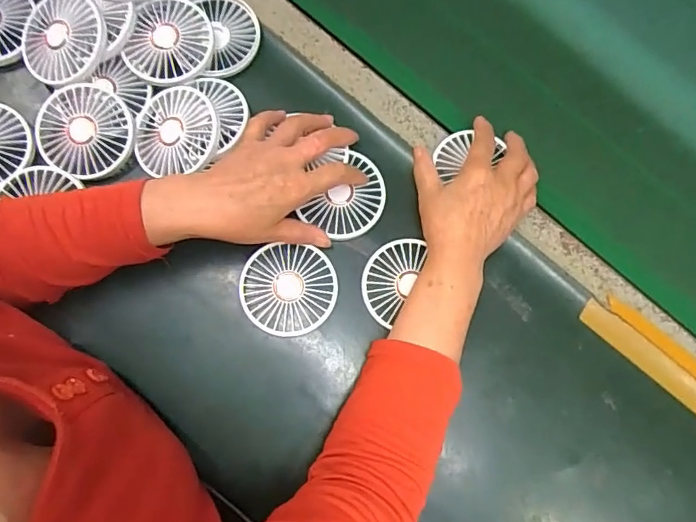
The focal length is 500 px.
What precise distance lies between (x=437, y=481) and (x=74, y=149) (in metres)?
0.456

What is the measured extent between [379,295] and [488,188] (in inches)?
5.37

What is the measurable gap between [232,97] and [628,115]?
409 millimetres

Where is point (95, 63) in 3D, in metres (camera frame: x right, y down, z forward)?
(-0.233, -0.182, 0.458)

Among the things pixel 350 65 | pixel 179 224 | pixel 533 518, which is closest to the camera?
pixel 179 224

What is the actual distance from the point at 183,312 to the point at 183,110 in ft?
0.613

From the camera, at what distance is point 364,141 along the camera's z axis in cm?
47.8

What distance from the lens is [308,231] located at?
0.454 meters

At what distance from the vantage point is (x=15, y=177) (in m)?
0.448

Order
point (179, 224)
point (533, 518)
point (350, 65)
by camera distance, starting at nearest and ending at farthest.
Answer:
point (179, 224), point (533, 518), point (350, 65)

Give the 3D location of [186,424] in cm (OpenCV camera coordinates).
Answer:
(-14.5, 14.6, 44.2)

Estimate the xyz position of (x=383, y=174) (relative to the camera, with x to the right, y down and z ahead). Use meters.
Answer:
(0.035, -0.085, 0.484)

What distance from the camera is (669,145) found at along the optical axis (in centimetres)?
52.9

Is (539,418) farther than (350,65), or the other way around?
(350,65)

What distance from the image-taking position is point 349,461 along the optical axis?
0.387 m

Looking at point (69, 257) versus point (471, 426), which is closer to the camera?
point (69, 257)

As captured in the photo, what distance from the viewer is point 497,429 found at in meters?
0.460

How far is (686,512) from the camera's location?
17.85 inches

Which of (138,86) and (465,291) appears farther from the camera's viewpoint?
(138,86)

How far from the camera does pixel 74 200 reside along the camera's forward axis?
0.390 meters

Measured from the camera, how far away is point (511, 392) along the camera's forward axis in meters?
0.464

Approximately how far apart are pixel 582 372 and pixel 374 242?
0.761 ft

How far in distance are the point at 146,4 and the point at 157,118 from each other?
11.4 cm
